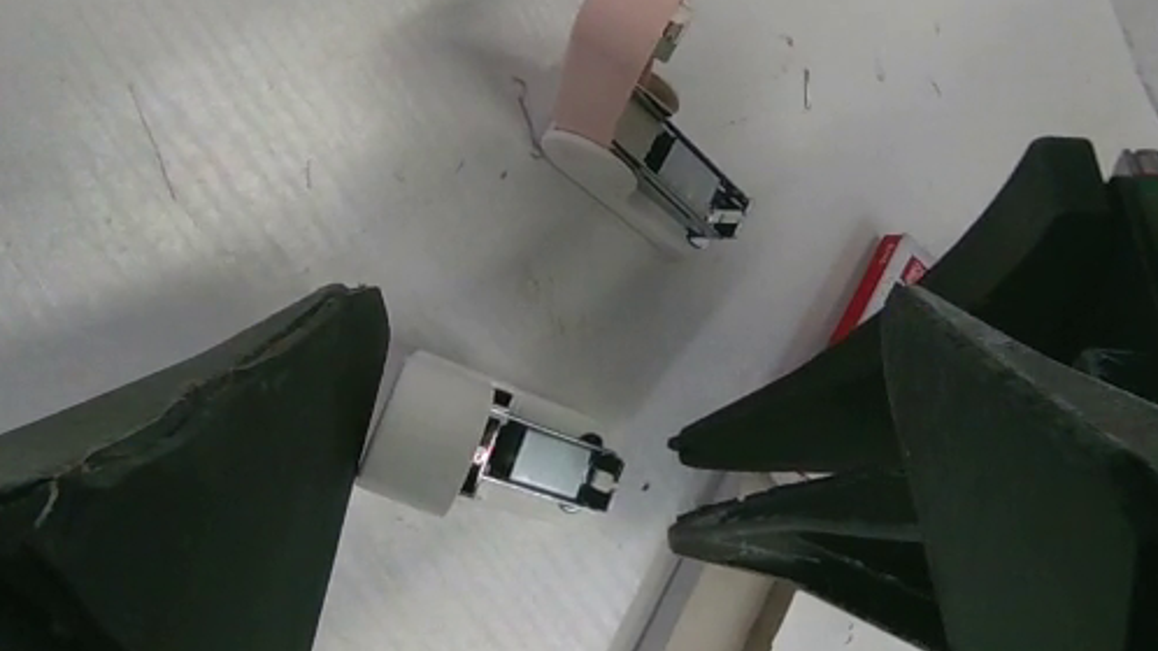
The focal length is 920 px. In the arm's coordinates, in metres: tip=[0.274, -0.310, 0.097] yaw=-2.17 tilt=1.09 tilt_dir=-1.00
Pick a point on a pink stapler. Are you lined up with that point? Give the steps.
Pink stapler: at (612, 138)
Going straight down, the gripper lands at: (432, 294)
Offset right in the image ≈ 0.030 m
Offset up in the image ≈ 0.036 m
Image right, in the arm's axes = (cos(yaw), sin(yaw)) = (cos(-2.17), sin(-2.17)) = (-0.564, -0.826)
Image up, in the arm's axes = (-sin(yaw), cos(yaw)) = (0.826, -0.564)
Move = offset right × image right + offset up × image up = 0.030 × (-0.564, -0.826) + 0.036 × (0.826, -0.564) = (0.013, -0.045) m
Goal = tip + move = (0.274, -0.310) + (0.013, -0.045) = (0.287, -0.355) m
Distance to move = √(0.013² + (-0.045)²) = 0.047 m
Lined up (within 0.02 m)? 0.047 ≥ 0.02, so no
